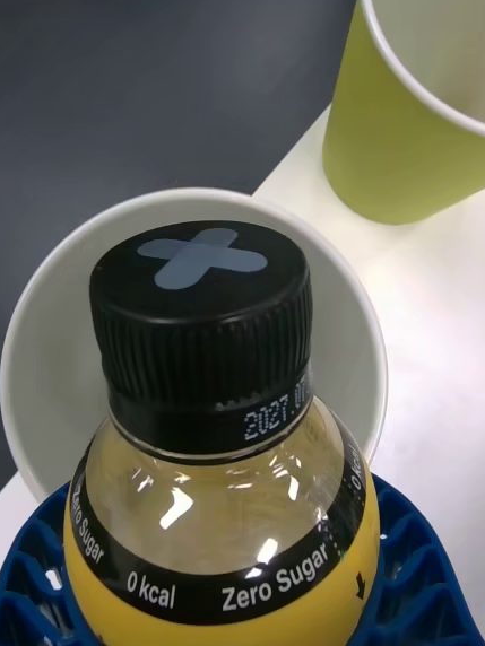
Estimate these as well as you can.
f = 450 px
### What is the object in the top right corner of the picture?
It is a yellow-green cup with a white rim.

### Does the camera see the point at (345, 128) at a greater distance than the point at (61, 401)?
yes

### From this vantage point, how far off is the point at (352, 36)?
0.305 m

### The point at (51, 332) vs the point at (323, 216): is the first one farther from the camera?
no

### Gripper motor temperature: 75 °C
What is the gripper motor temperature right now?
75 °C

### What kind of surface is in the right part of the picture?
A plain white surface.

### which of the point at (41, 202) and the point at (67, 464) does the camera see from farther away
the point at (41, 202)

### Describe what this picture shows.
A blue gripper is at the bottom of the view around a yellow-labelled bottle with a black lid, with a round white container behind it and a yellow-green cup at the top right.

